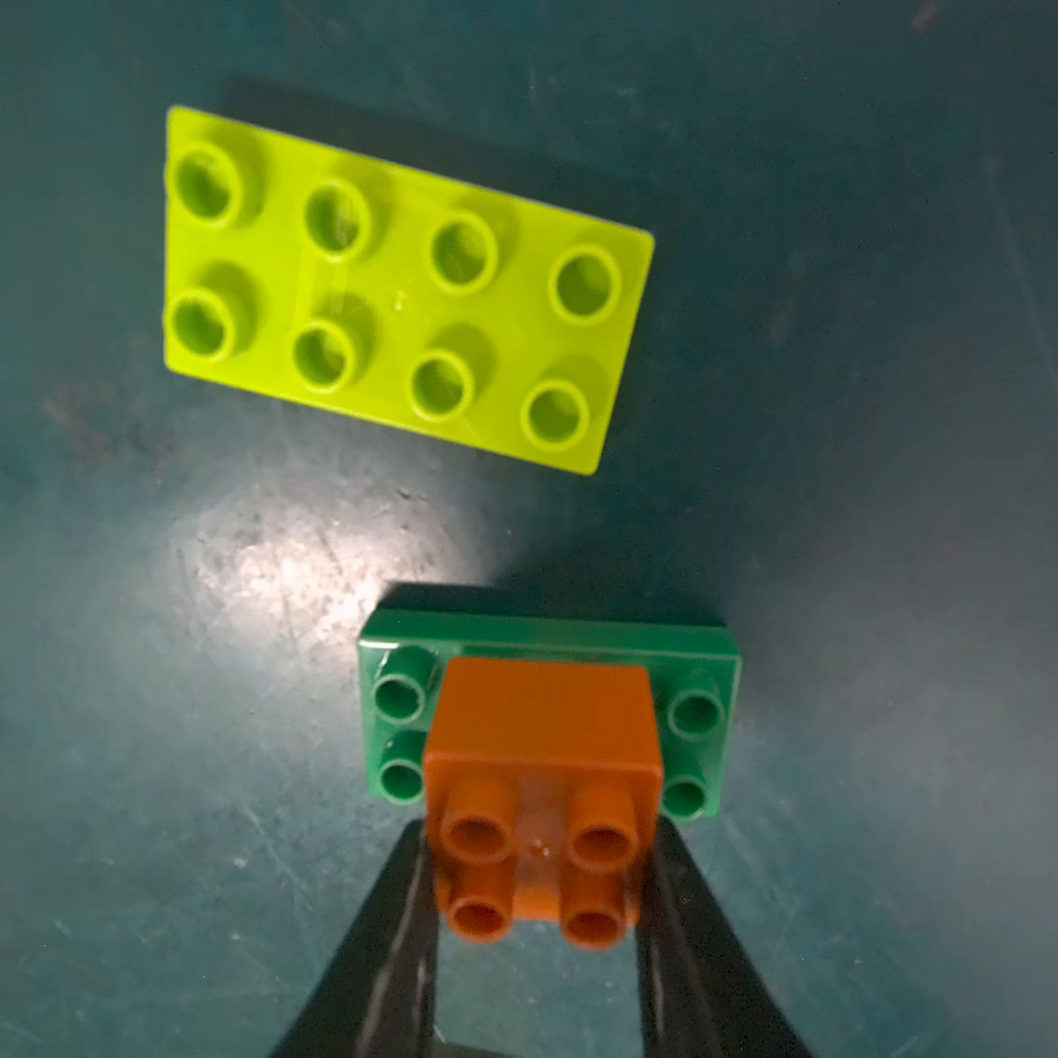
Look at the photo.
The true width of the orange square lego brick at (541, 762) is 3.1 centimetres.
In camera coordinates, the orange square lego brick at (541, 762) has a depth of 7.7 centimetres.
